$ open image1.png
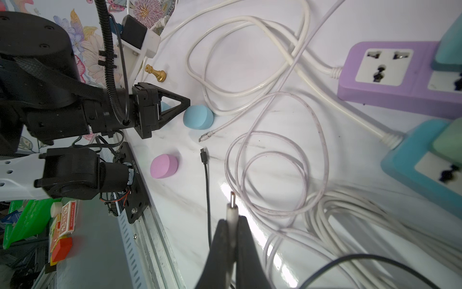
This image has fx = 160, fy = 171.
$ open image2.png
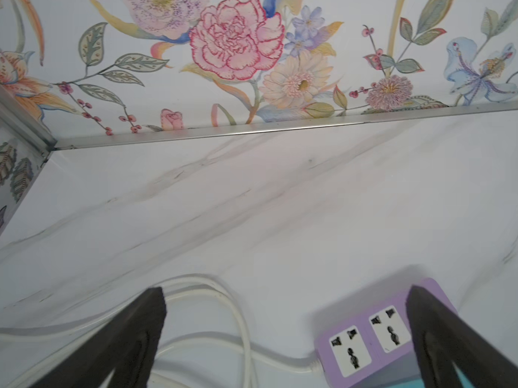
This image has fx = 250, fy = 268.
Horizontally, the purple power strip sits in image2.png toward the right.
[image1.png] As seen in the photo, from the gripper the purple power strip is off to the right.
